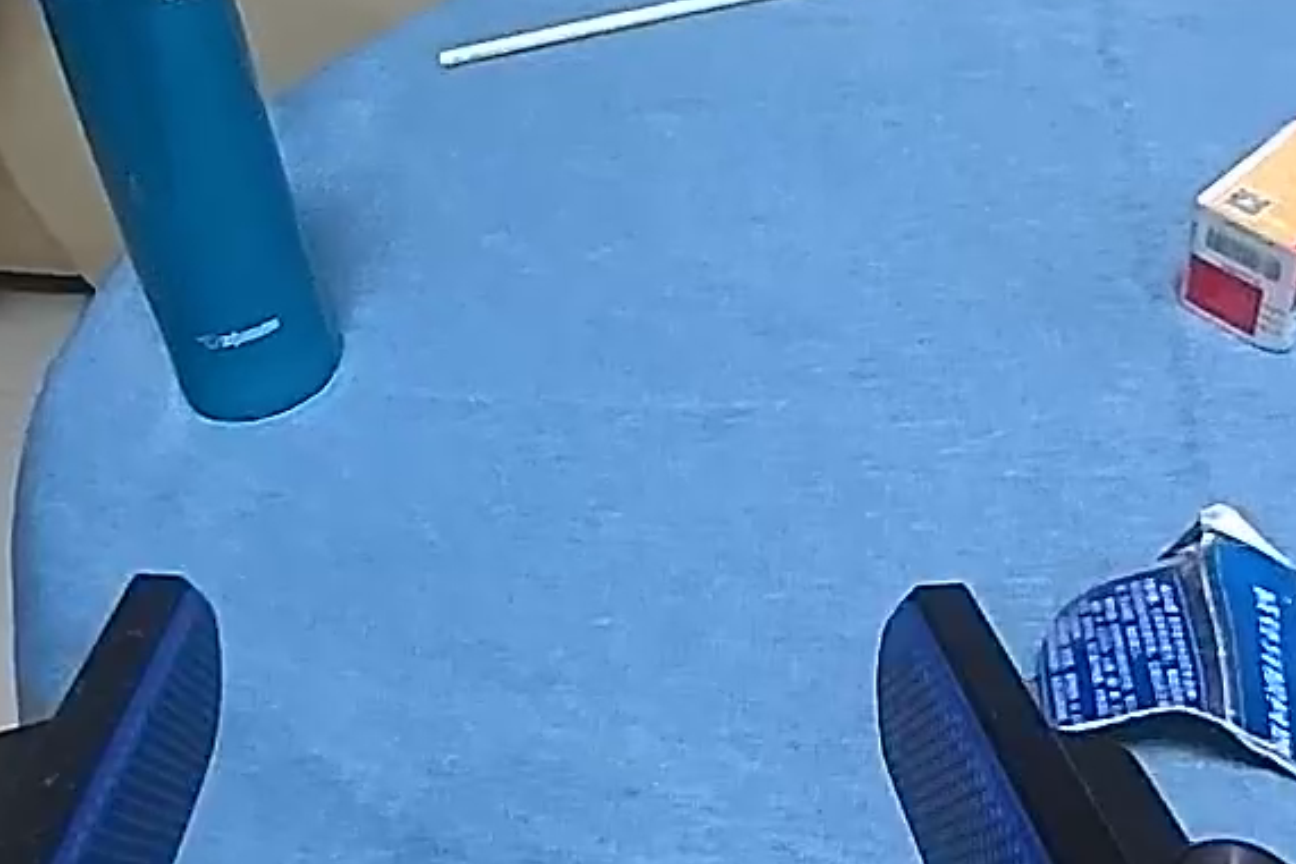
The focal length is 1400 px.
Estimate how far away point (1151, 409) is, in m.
0.428
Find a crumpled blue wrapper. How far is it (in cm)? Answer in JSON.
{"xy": [1194, 647], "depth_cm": 31.8}
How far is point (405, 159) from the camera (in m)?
0.655
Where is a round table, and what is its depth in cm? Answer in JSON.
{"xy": [741, 450], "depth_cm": 45.1}
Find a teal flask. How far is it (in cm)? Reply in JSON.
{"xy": [182, 109], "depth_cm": 44.7}
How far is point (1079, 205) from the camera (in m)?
0.530
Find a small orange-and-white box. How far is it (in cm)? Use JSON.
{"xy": [1290, 227], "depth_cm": 41.9}
